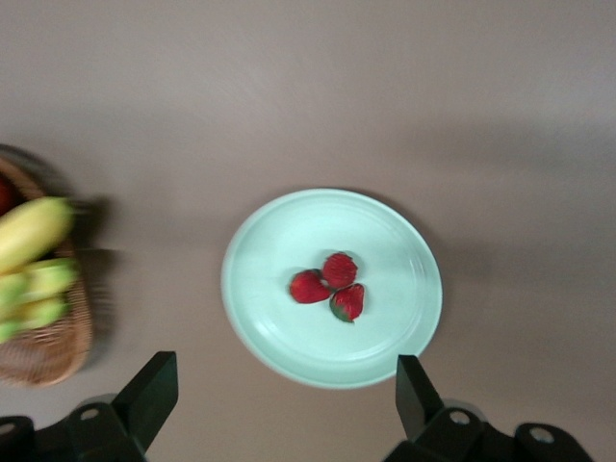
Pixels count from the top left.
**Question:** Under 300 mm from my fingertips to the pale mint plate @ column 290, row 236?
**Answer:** yes

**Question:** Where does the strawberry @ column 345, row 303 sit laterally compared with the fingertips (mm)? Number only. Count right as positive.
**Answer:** 41

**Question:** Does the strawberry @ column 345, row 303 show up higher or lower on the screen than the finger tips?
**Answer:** higher

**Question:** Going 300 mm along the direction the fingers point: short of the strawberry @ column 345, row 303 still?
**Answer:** no

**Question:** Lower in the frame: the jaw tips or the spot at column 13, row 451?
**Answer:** the spot at column 13, row 451

